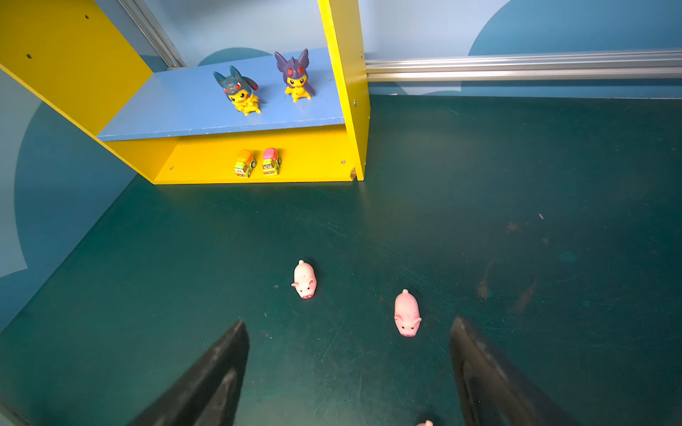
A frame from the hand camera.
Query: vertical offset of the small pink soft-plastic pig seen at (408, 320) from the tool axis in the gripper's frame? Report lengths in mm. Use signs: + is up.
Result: -175
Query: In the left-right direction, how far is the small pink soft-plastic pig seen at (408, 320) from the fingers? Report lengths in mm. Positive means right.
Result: 84
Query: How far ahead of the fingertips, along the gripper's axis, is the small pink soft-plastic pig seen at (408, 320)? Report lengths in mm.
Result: 146
